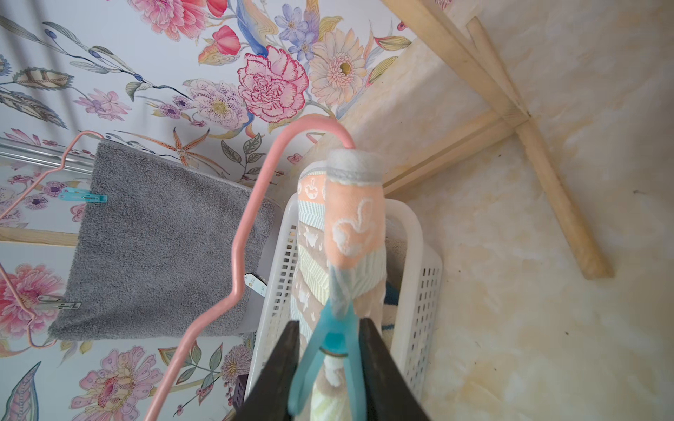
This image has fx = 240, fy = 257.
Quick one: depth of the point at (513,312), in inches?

8.1 in

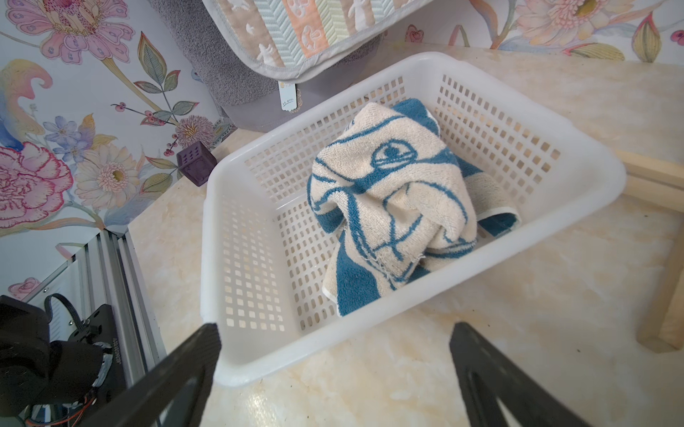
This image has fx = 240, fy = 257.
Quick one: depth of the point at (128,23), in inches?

17.4 in

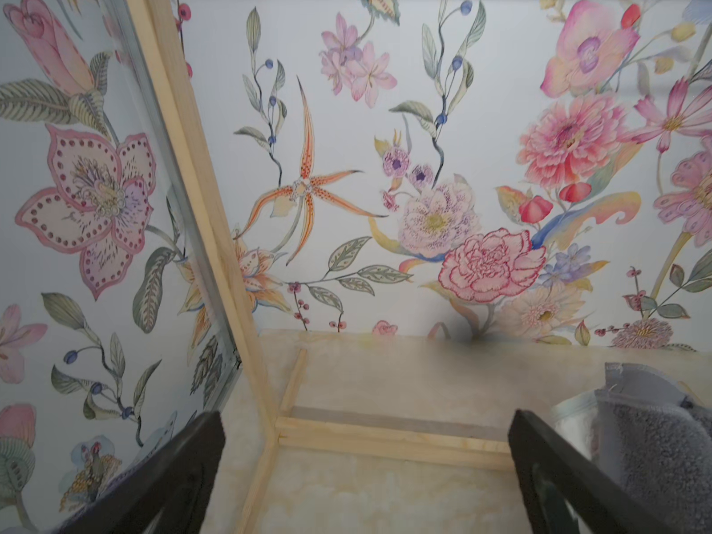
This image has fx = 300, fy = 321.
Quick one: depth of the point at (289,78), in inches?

14.4 in

